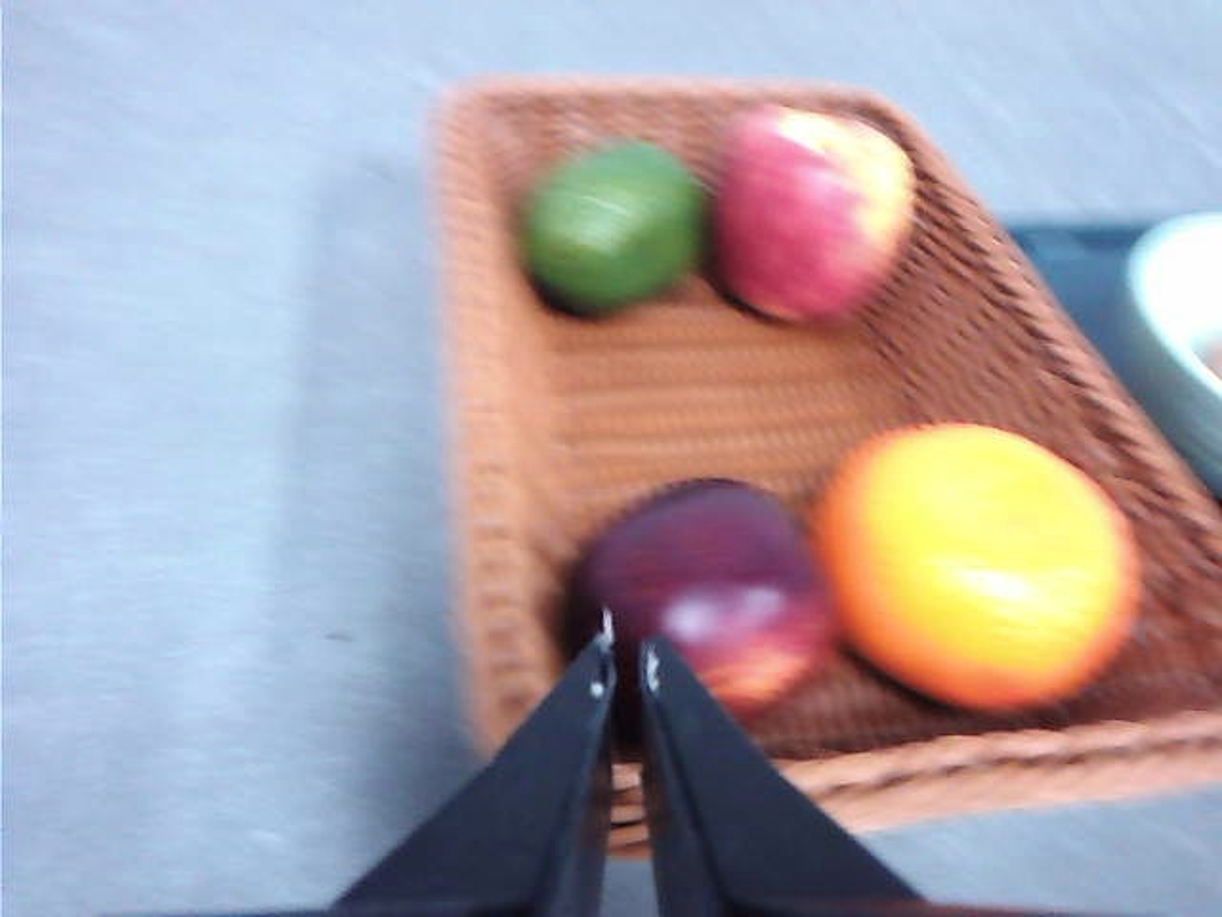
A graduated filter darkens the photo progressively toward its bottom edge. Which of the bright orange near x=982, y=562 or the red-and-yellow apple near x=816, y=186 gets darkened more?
the bright orange
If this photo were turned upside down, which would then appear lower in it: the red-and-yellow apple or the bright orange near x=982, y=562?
the red-and-yellow apple
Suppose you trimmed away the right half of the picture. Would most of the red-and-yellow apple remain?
no
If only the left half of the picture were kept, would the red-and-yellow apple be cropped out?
yes
